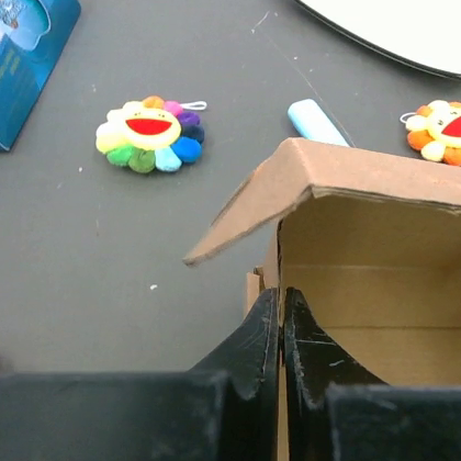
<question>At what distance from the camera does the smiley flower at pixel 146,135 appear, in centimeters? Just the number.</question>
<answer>28.1</answer>
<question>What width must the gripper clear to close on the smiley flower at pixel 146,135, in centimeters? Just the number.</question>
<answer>6.9</answer>
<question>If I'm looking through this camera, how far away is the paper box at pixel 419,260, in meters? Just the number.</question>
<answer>0.185</answer>
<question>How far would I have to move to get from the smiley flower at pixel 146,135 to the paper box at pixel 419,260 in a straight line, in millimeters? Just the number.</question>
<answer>193</answer>
